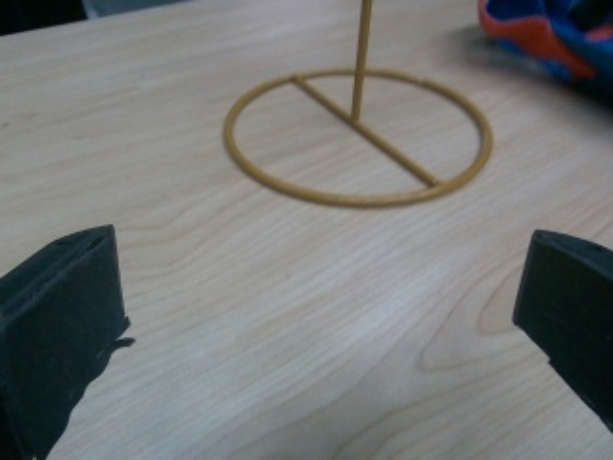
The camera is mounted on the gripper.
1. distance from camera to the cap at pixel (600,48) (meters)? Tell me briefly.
Looks like 0.264 m.
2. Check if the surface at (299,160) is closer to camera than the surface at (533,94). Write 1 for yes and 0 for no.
1
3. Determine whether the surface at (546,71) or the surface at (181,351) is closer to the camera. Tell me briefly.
The surface at (181,351) is closest.
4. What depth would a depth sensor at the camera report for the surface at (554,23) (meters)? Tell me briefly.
Roughly 0.284 m.
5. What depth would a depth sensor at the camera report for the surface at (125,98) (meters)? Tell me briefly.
Looks like 0.289 m.
